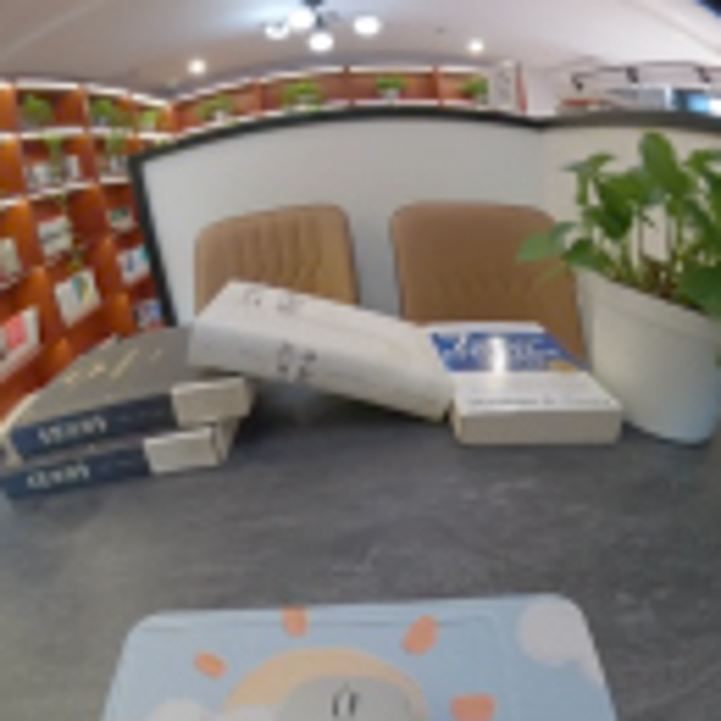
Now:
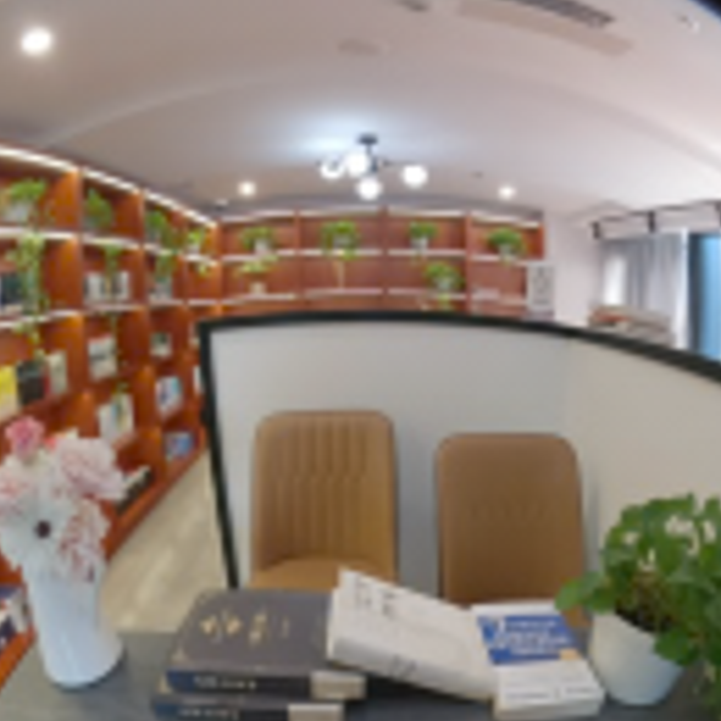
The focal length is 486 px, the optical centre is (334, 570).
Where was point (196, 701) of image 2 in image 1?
[43, 463]
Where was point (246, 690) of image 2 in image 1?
[97, 434]
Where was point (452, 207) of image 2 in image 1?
[419, 63]
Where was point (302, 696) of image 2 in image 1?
[166, 426]
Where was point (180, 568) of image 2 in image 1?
hidden
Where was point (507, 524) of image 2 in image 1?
[486, 295]
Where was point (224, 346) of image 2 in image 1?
[159, 172]
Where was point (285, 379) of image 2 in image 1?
[225, 191]
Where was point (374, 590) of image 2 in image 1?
[271, 295]
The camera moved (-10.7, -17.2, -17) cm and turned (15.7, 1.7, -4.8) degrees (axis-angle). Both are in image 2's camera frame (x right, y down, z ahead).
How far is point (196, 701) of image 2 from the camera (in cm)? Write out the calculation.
In image 1: (43, 463)
Lens distortion: too large to triangulate
Estimated depth ≈ 55.1 cm
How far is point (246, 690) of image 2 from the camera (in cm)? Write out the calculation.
In image 1: (97, 434)
Lens distortion: too large to triangulate
Estimated depth ≈ 55.4 cm
